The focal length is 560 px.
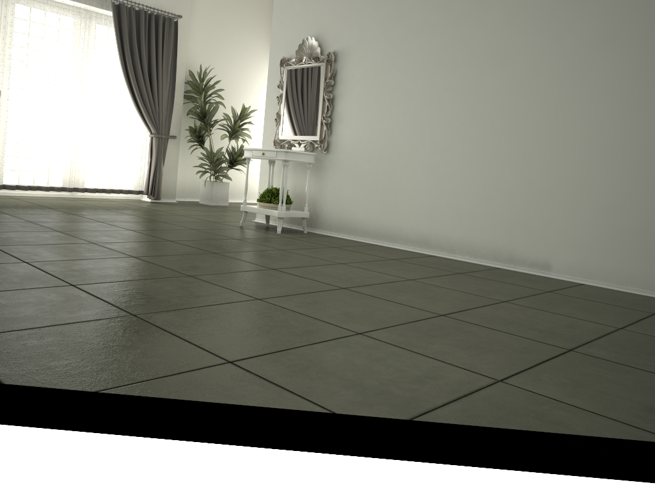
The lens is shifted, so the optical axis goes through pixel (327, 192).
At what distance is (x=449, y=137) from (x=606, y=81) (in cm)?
127

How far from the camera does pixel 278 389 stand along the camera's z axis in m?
1.56

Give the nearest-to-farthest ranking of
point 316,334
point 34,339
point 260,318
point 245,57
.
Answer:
point 34,339 → point 316,334 → point 260,318 → point 245,57

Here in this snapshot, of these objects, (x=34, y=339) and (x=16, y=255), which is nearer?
(x=34, y=339)

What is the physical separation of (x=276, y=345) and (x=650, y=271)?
2836 millimetres

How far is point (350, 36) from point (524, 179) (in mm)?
2296

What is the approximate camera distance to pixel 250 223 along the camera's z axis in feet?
20.0

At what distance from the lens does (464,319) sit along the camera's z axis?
100 inches

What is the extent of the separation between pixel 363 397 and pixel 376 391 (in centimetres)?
7

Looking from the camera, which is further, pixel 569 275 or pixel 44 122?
pixel 44 122

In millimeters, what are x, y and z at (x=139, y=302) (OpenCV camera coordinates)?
(-790, 460, 2377)

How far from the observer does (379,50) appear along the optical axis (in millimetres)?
5280

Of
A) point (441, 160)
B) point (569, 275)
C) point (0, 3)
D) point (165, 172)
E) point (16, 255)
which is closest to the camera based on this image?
point (16, 255)

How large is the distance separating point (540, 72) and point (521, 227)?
1.16 m

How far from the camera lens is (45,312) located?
210cm

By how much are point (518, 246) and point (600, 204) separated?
67 centimetres

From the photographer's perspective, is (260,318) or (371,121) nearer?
(260,318)

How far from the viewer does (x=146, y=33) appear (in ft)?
25.0

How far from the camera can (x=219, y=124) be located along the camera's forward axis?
8.81 meters

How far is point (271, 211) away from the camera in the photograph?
550cm

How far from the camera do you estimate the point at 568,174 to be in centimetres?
404

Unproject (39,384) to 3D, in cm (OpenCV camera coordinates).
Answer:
(-74, 49, 146)

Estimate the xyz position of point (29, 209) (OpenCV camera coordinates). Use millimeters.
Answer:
(-2995, 167, 5669)
